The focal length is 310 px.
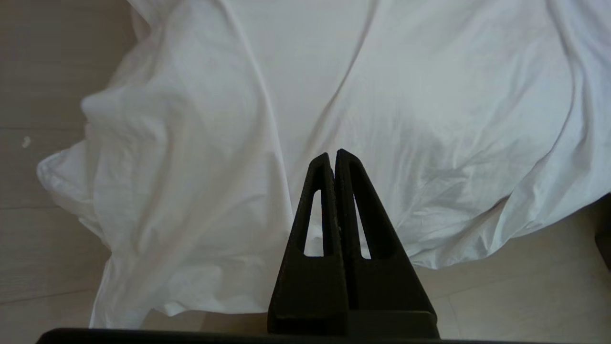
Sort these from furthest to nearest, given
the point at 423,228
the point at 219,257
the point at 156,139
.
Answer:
the point at 423,228
the point at 219,257
the point at 156,139

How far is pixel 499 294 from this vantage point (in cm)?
104.6

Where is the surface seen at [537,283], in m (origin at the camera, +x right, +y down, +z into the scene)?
(0.835, 0.389, 1.120)

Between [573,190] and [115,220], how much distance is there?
770 millimetres

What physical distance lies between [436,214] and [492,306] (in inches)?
27.02

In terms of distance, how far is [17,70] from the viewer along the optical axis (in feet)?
2.50

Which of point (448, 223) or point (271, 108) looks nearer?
point (271, 108)

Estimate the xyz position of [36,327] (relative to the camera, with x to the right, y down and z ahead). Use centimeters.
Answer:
(-56.4, 31.6, 64.1)

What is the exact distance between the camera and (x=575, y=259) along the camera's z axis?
1217 millimetres

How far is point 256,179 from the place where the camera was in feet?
1.20

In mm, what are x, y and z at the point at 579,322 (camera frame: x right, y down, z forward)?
(1033, 557, 1172)

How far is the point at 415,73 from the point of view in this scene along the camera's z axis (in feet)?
1.30

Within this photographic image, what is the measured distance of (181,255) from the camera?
0.39 m

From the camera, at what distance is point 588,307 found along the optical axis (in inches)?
47.37

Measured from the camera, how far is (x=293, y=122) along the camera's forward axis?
0.35m

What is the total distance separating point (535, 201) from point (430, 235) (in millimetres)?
196

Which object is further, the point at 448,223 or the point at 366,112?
the point at 448,223

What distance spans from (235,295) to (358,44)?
16.52 inches

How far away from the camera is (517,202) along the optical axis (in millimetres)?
585

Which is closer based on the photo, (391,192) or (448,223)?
(391,192)

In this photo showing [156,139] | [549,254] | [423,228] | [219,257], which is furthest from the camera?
[549,254]

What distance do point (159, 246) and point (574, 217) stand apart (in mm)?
1534

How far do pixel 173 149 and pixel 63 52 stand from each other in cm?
74.9
